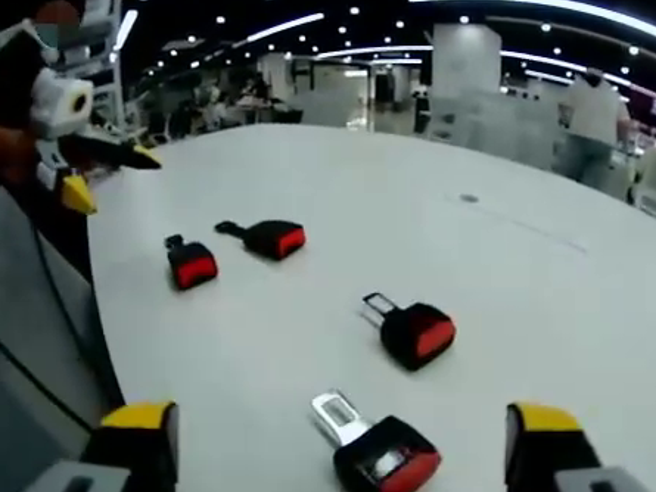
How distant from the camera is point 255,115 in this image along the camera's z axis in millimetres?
5391

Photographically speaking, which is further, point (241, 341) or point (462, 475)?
point (241, 341)

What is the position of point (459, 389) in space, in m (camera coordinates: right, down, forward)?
(0.101, 0.108, 0.204)

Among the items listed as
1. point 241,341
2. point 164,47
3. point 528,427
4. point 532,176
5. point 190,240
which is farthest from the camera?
point 164,47

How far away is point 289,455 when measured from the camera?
0.161 metres

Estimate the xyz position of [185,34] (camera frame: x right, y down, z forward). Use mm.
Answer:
(-2660, -4068, 4426)

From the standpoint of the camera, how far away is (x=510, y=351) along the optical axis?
0.772 feet

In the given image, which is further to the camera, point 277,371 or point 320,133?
point 320,133

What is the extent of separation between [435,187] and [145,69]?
6039mm

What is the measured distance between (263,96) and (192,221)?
5906 millimetres

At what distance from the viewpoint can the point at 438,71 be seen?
4653mm

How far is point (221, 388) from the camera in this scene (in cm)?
20.7

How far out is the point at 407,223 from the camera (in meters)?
0.475

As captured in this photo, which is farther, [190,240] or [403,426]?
[190,240]

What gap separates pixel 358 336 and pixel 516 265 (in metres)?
0.259

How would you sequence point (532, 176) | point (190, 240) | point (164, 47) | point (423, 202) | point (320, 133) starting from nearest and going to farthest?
point (190, 240)
point (423, 202)
point (532, 176)
point (320, 133)
point (164, 47)

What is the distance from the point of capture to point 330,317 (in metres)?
0.282

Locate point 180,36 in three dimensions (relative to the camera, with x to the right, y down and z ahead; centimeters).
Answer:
(-272.9, -402.2, 438.8)

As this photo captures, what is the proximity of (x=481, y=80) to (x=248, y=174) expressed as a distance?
5341 millimetres

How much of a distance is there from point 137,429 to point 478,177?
0.856 metres

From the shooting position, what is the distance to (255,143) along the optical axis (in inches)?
46.12

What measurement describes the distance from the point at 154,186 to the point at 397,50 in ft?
20.578

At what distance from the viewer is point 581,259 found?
15.30 inches
